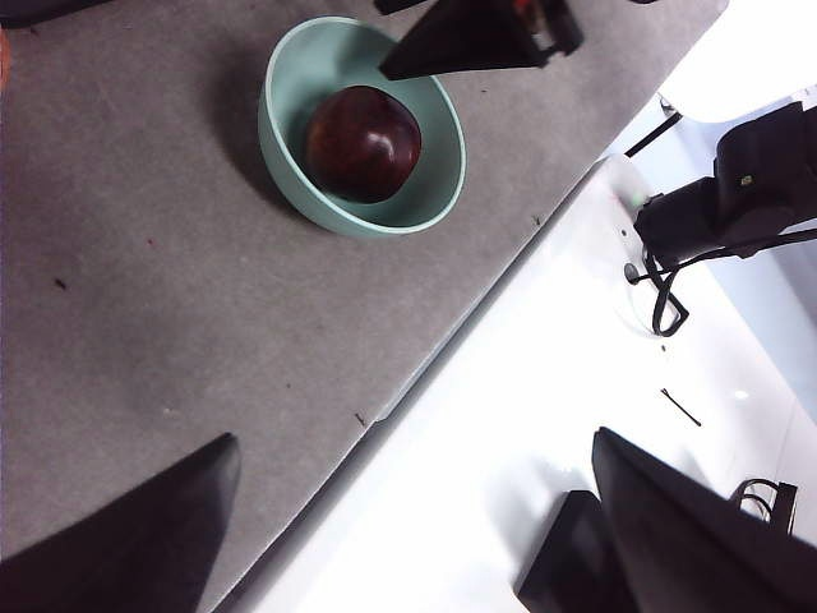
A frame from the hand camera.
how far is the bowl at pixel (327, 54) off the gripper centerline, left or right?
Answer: Something like 5.2 centimeters to the left.
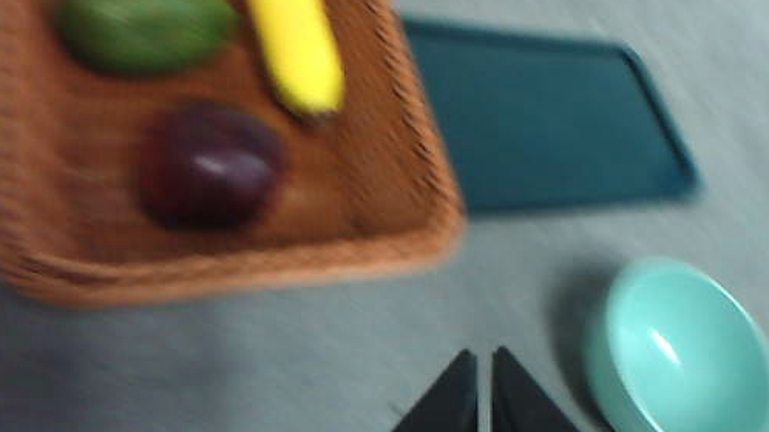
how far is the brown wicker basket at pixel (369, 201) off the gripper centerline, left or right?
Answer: Something like 6.3 centimeters to the left.
